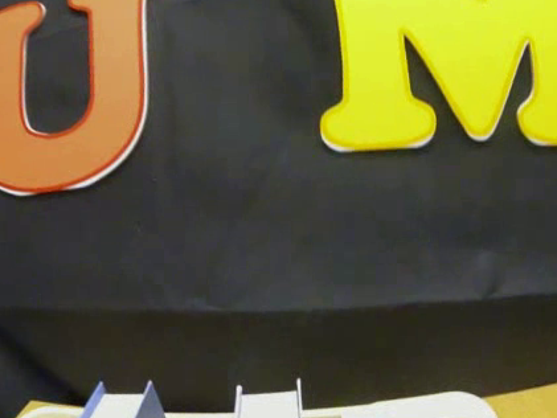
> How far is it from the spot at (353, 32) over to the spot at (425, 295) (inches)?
11.8
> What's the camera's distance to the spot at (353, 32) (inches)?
14.2
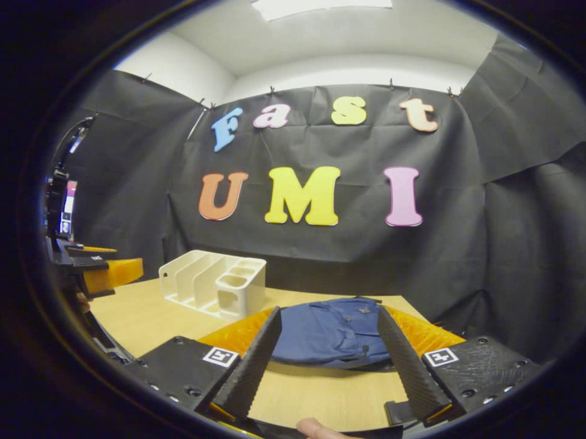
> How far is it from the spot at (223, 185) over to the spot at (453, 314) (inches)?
55.4
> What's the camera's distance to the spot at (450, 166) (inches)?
27.3
